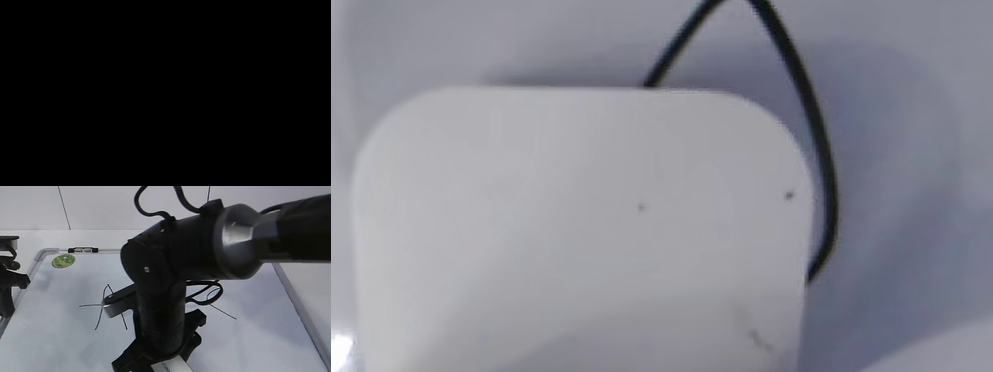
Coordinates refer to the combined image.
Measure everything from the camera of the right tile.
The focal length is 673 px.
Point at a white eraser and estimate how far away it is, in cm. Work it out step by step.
Location: (578, 321)
Edge pixels: (363, 361), (796, 361)
Apparent size = 796 - 363 = 433 px
Actual size ≈ 6.3 cm
Distance from the camera = focal length * actual size / apparent size = 673 * 6.3 / 433 = 9.8 cm
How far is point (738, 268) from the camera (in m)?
0.095
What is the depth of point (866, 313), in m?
0.132
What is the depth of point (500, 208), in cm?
9.4
